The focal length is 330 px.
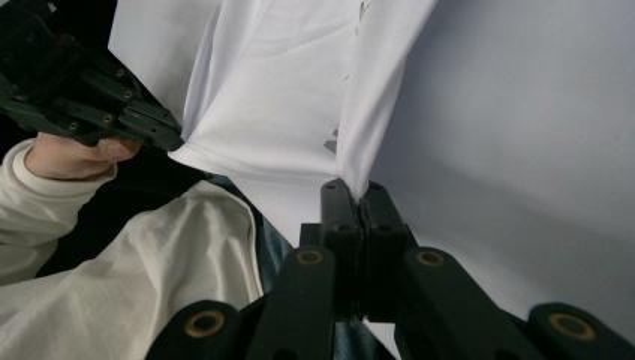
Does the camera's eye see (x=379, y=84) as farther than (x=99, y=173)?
No

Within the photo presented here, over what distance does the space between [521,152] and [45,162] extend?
33.2 centimetres

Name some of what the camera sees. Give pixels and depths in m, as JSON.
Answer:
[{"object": "cream sleeve", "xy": [149, 276], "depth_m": 0.300}, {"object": "fabric", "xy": [300, 83], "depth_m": 0.170}]

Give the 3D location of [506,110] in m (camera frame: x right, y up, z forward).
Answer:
(0.059, 0.022, 0.100)

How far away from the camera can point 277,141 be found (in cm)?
17.3

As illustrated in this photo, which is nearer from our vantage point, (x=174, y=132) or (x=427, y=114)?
(x=427, y=114)

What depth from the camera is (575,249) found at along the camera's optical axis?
3.41 inches

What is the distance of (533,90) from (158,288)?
30.0cm

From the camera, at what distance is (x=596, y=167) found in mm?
84

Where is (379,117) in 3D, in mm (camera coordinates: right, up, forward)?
(21, 20, 107)

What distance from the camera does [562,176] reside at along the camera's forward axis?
0.09 meters

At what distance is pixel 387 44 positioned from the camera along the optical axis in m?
0.10

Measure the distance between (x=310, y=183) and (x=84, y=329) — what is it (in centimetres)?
25.2

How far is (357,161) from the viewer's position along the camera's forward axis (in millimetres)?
114

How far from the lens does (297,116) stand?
0.554 feet

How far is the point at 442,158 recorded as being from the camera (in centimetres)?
11.6

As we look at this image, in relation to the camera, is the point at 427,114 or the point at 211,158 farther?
the point at 211,158

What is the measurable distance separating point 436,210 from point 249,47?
14.6 centimetres
